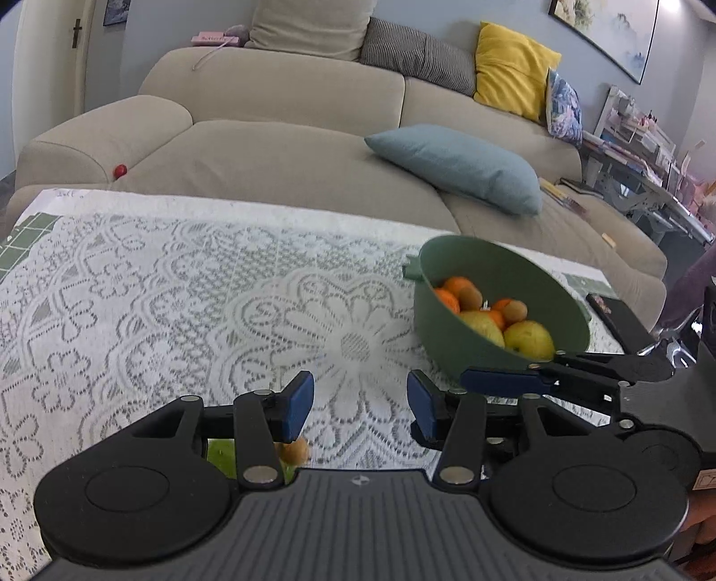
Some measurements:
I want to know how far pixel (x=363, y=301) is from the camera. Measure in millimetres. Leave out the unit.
365
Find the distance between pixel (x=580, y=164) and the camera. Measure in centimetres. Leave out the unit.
129.5
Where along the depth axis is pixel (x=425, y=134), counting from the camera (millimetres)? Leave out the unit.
754
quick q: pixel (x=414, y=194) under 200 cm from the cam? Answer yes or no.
yes
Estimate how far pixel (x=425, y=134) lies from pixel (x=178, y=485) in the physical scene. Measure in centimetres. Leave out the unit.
85.8
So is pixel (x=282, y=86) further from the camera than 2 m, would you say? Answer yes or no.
no
